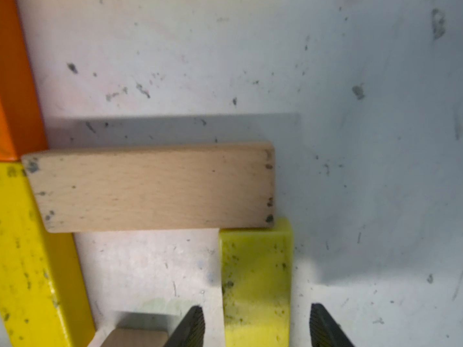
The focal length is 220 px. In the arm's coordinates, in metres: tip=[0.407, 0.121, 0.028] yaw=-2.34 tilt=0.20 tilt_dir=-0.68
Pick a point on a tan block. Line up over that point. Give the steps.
Tan block: pixel (152, 186)
Where the gripper would land: (252, 314)
Offset right in the image ≈ -0.037 m
Offset up in the image ≈ 0.053 m
Image right, in the arm's axes = (cos(yaw), sin(yaw)) = (cos(-2.34), sin(-2.34)) = (-0.696, -0.718)
Image up, in the arm's axes = (-sin(yaw), cos(yaw)) = (0.718, -0.696)
Move = offset right × image right + offset up × image up = -0.037 × (-0.696, -0.718) + 0.053 × (0.718, -0.696) = (0.064, -0.010) m
Target = tip + move = (0.407, 0.121) + (0.064, -0.010) = (0.471, 0.111) m
Length of the move = √(0.064² + (-0.010)²) = 0.065 m
Lined up already (within 0.02 m)? 0.065 ≥ 0.02, so no
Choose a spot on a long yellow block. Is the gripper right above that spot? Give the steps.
Long yellow block: pixel (20, 257)
Where the gripper would land: (252, 314)
Offset right in the image ≈ -0.094 m
Offset up in the image ≈ 0.024 m
Image right, in the arm's axes = (cos(yaw), sin(yaw)) = (cos(-2.34), sin(-2.34)) = (-0.696, -0.718)
Image up, in the arm's axes = (-sin(yaw), cos(yaw)) = (0.718, -0.696)
Move = offset right × image right + offset up × image up = -0.094 × (-0.696, -0.718) + 0.024 × (0.718, -0.696) = (0.083, 0.051) m
Target = tip + move = (0.407, 0.121) + (0.083, 0.051) = (0.490, 0.172) m
Length of the move = √(0.083² + 0.051²) = 0.097 m
Lined up (within 0.02 m)? 0.097 ≥ 0.02, so no
